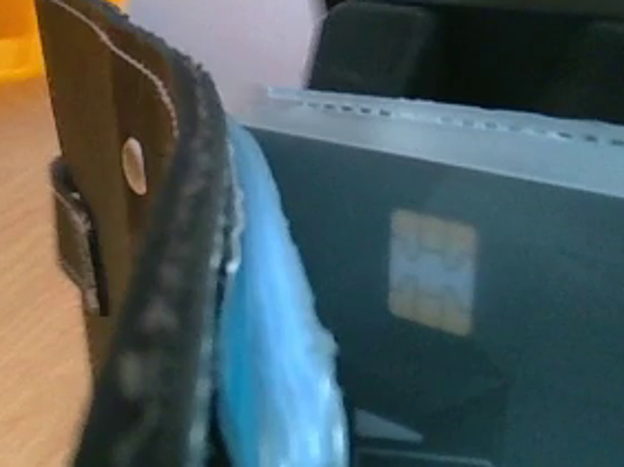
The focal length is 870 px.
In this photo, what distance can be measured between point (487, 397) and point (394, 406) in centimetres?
1.2

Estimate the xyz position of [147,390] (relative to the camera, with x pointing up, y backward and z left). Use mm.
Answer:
(-11, -63, 12)

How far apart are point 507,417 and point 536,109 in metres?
0.058

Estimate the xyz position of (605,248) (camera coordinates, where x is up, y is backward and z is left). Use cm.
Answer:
(-0.1, -8.2, -2.6)

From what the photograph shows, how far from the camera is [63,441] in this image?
436 millimetres

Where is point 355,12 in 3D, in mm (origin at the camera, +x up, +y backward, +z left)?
(39, -150, -7)

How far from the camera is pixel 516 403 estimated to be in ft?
0.323

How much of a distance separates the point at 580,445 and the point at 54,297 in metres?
0.434

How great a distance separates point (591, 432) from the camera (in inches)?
3.71

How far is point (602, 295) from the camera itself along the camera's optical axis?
0.084 m

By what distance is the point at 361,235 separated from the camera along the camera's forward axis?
92 mm

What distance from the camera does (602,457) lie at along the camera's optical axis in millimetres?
95

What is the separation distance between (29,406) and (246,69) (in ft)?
1.513

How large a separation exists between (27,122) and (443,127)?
0.531 m

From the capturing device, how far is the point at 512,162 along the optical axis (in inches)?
3.34

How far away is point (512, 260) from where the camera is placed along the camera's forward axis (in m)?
0.086

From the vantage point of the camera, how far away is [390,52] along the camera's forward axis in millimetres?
144
